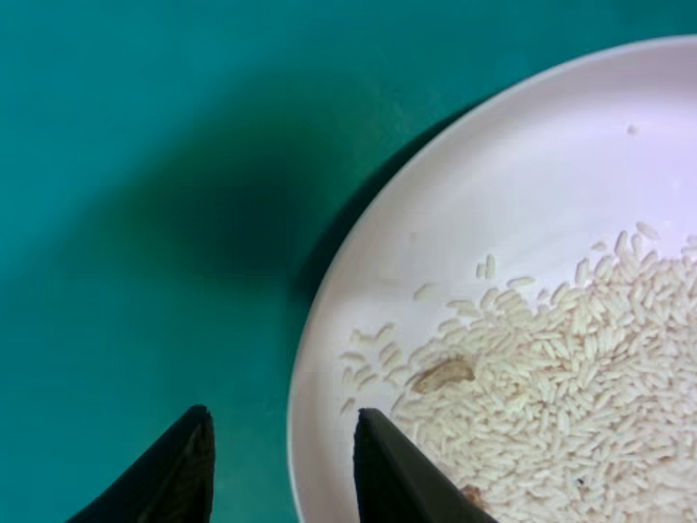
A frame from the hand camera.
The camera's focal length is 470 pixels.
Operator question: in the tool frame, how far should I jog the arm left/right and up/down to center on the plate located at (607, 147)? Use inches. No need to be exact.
4 inches right; 2 inches up

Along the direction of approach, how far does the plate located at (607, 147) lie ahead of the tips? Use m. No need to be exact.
0.06 metres

